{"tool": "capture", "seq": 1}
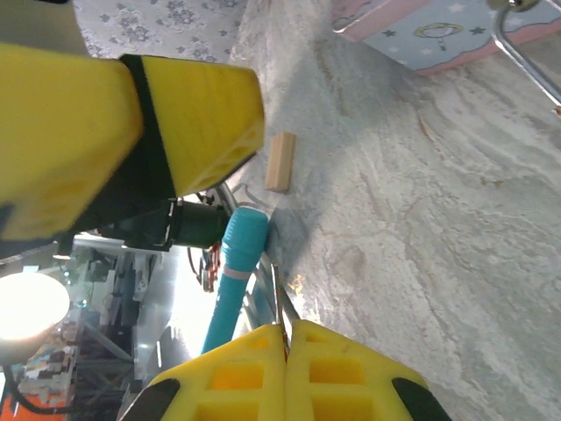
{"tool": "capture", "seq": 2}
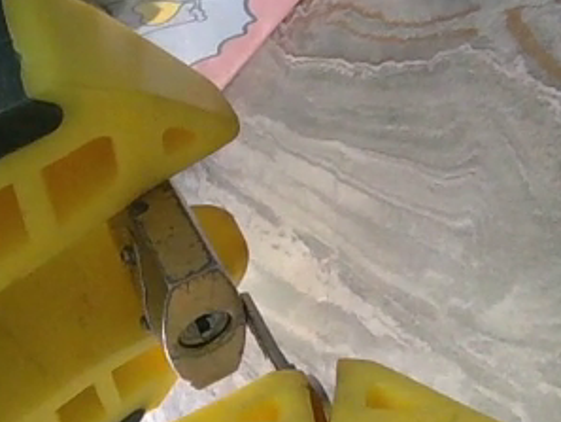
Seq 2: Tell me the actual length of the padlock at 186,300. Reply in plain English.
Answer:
It's about 26 mm long.
